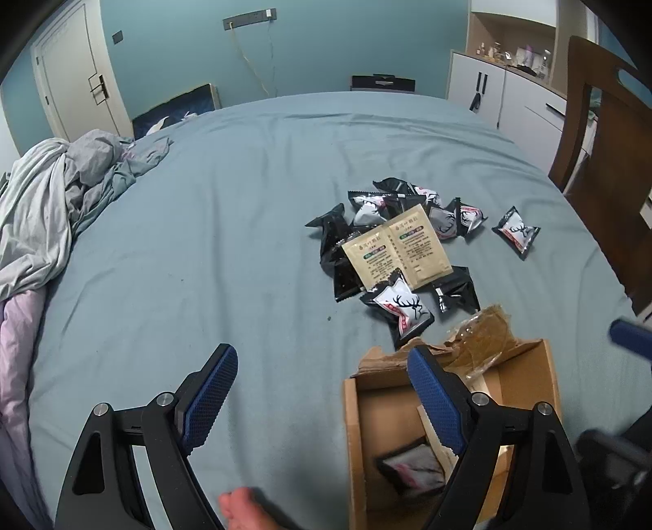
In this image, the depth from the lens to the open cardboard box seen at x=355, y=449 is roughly 5 inches.
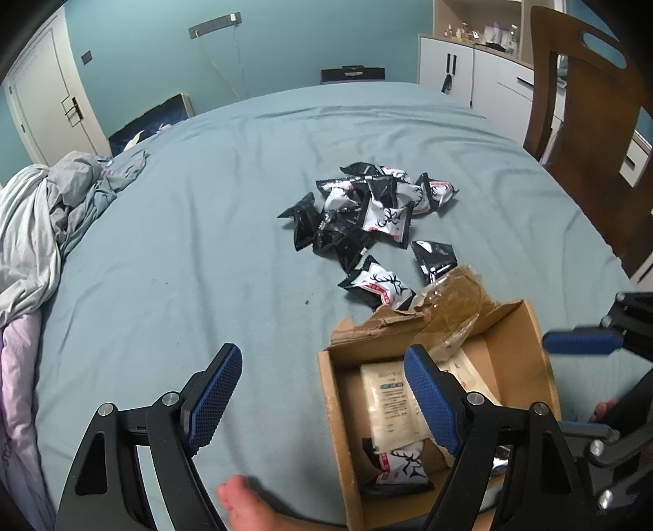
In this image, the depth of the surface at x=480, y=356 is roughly 8 inches.
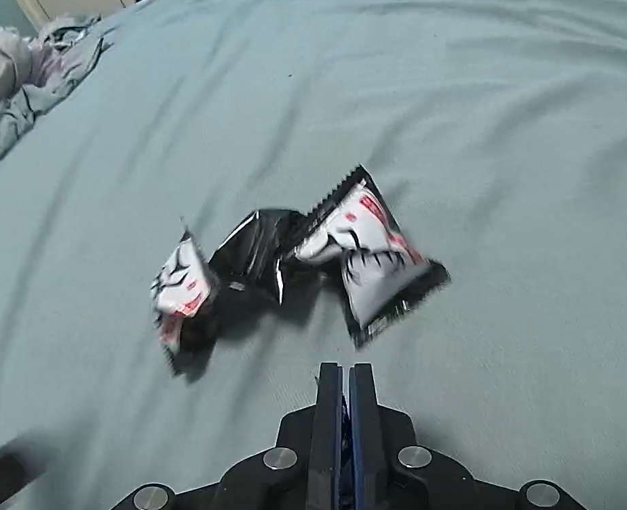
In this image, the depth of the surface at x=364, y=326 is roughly 7 inches.
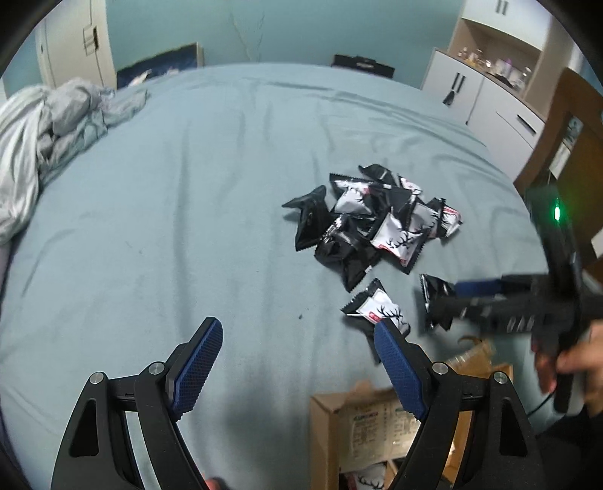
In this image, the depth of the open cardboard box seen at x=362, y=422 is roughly 7 inches.
